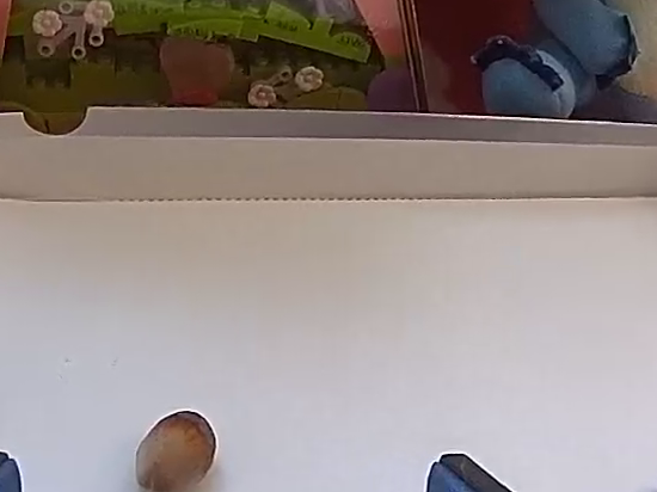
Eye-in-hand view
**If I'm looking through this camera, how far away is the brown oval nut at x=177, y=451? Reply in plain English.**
The z-distance from the camera to the brown oval nut at x=177, y=451 is 21 centimeters.

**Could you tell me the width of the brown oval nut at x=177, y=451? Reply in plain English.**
The brown oval nut at x=177, y=451 is approximately 2 centimeters in width.

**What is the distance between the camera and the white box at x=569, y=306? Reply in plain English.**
The white box at x=569, y=306 lies at roughly 28 centimeters from the camera.

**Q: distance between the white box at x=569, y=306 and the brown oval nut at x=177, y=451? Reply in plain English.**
The 3D distance between the white box at x=569, y=306 and the brown oval nut at x=177, y=451 comes to 15 centimeters.

